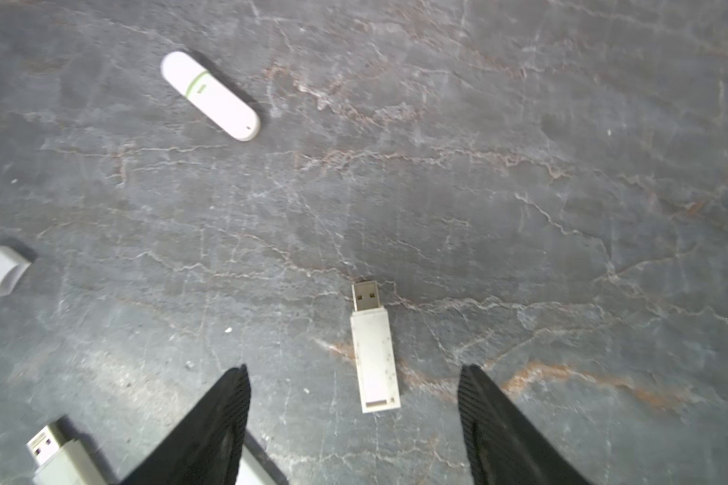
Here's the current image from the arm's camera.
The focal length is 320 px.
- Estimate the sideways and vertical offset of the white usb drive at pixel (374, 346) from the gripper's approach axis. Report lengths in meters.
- Aligning the claw with the white usb drive at pixel (374, 346) in the gripper frame takes 0.008 meters right and 0.033 meters down.
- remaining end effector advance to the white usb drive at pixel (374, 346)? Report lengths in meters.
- The white usb drive at pixel (374, 346) is 0.041 meters ahead.
